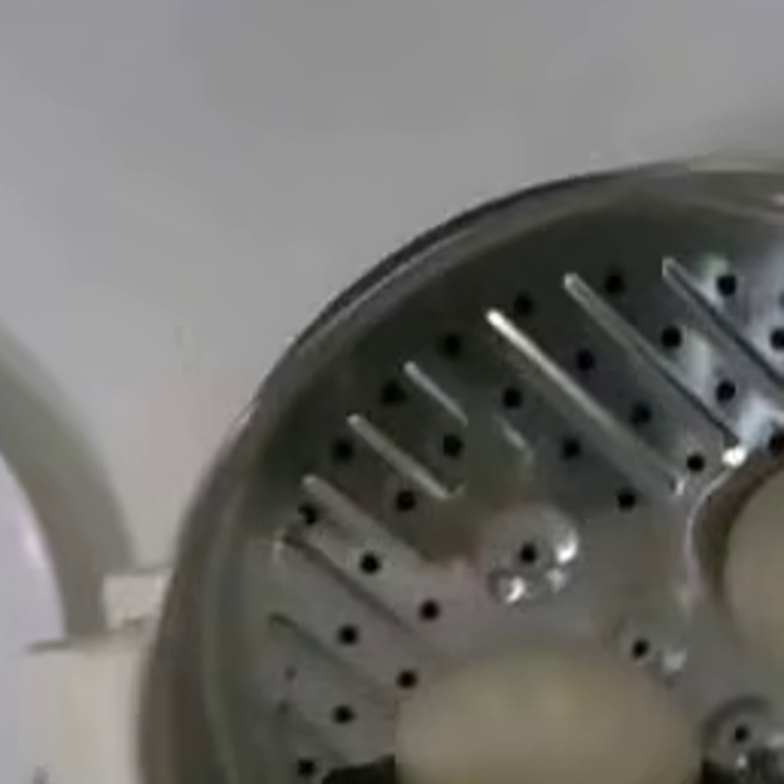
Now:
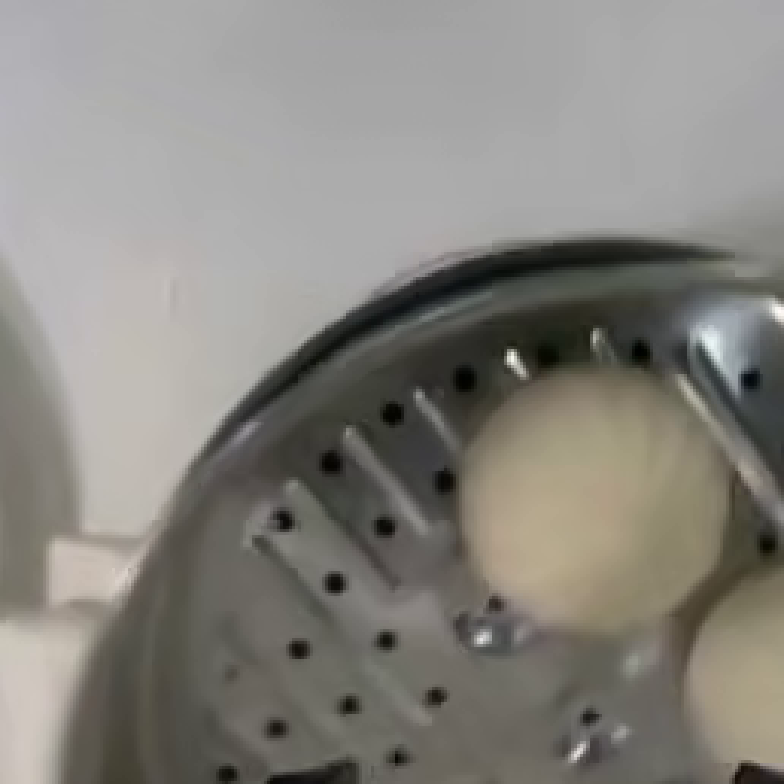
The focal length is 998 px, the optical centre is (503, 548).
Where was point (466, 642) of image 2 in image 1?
[504, 597]
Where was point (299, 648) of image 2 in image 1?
[348, 634]
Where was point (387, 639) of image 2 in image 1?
[429, 608]
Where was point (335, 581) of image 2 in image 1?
[369, 562]
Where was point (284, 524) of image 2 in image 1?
[309, 518]
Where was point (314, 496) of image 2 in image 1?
[333, 486]
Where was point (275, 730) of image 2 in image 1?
[341, 717]
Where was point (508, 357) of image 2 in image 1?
[490, 316]
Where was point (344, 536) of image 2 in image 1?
[369, 518]
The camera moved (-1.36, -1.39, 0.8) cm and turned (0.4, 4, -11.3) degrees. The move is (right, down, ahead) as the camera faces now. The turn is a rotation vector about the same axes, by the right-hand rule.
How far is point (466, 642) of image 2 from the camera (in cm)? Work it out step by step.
In image 1: (504, 597)
Lens distortion: small
Without the rotation = (504, 597) rotated by (-0.4, -4, 11.3) degrees = (424, 596)
Disparity in y = 596 - 642 = -46 px
Pixels from centre = 596 - 548 = 48 px
Depth = (focal length * move down - pixels from centre * move ahead) / disparity = (998 * (-1.39) - 48 * 0.8) / (-46) = (-1387.22 - 38.4) / (-46) = -1425.62 / (-46) = 31.0 cm
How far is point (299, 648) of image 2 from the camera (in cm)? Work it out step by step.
In image 1: (348, 634)
Lens distortion: small
Without the rotation = (348, 634) rotated by (-0.4, -4, 11.3) degrees = (261, 603)
Disparity in y = 603 - 648 = -45 px
Pixels from centre = 603 - 548 = 55 px
Depth = (focal length * move down - pixels from centre * move ahead) / disparity = (998 * (-1.39) - 55 * 0.8) / (-45) = (-1387.22 - 44) / (-45) = -1431.22 / (-45) = 31.8 cm
